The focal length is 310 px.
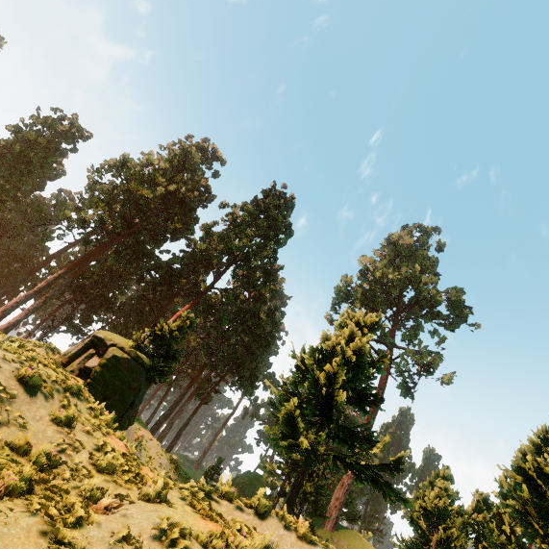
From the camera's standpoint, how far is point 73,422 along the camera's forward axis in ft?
28.4

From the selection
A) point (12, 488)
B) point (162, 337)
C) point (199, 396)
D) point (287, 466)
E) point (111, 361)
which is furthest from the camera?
point (199, 396)

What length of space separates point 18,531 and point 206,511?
13.4ft

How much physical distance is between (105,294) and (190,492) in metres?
43.7

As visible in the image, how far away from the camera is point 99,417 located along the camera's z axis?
33.7ft

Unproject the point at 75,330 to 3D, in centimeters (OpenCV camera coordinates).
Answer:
(-2755, 767, 4351)

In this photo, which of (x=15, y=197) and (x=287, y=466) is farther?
(x=15, y=197)

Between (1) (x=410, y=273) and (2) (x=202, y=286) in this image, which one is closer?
(2) (x=202, y=286)

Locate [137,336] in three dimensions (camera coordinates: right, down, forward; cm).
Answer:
(-679, 305, 1561)

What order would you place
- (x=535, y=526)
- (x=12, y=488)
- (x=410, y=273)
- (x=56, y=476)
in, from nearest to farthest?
(x=12, y=488) < (x=56, y=476) < (x=535, y=526) < (x=410, y=273)

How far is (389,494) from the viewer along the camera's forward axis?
10.6 metres

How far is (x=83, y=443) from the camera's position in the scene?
8.16 meters

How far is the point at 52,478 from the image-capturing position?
6417 millimetres

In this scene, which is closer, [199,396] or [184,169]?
[199,396]

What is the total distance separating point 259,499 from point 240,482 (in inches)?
1233

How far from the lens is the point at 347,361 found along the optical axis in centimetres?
1305

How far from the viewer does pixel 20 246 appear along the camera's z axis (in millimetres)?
64532

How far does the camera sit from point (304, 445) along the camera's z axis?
32.6 ft

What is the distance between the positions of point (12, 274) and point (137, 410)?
61059 mm

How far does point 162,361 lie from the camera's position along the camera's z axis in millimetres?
16895

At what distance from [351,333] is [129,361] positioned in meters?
10.5

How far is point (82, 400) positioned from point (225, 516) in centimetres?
587

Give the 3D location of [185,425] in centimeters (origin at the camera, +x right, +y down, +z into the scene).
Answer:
(-1067, 1807, 3790)
